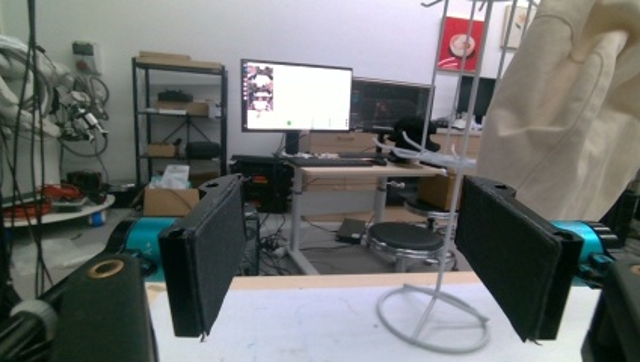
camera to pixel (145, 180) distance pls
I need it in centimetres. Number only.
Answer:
300.8
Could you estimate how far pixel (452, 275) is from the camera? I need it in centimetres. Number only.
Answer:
57.6
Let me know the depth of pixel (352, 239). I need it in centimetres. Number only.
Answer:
240.1
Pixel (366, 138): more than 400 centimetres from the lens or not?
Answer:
no
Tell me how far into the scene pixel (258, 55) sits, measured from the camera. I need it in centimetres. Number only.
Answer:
299.4
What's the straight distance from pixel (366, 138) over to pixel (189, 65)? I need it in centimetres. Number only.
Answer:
160.1
